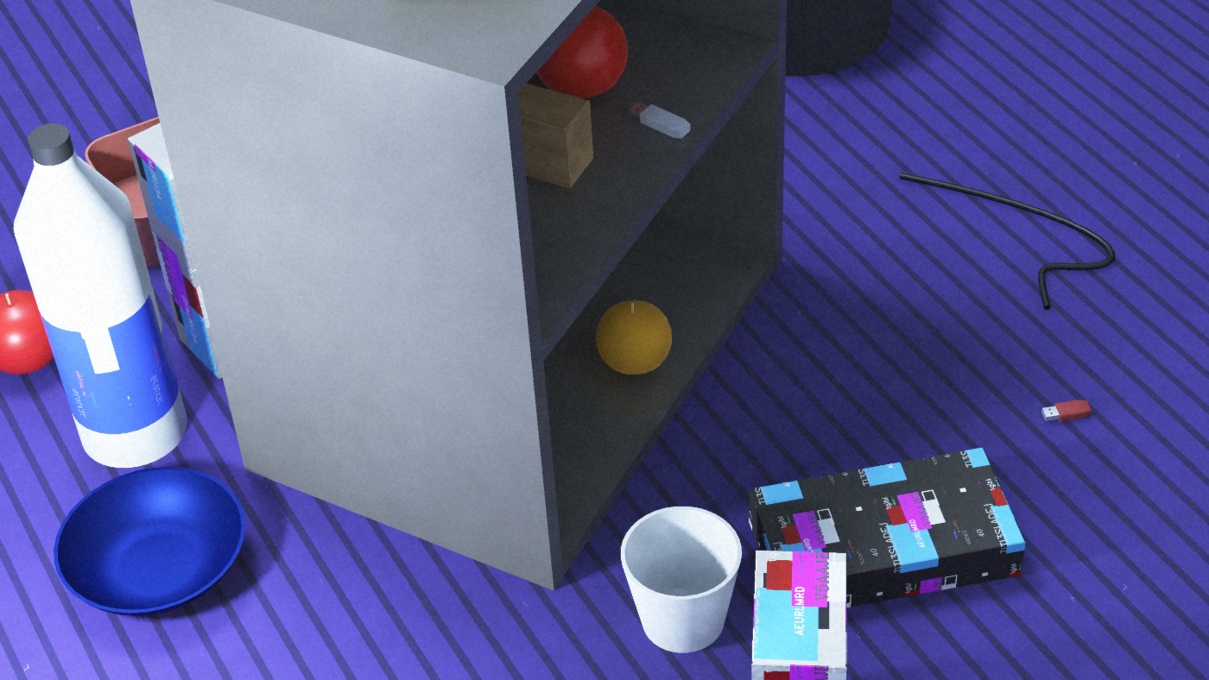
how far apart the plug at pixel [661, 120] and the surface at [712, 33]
About 0.13 metres.

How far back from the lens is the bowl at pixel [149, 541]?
About 1.66 metres.

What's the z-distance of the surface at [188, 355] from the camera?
About 1.81 metres.

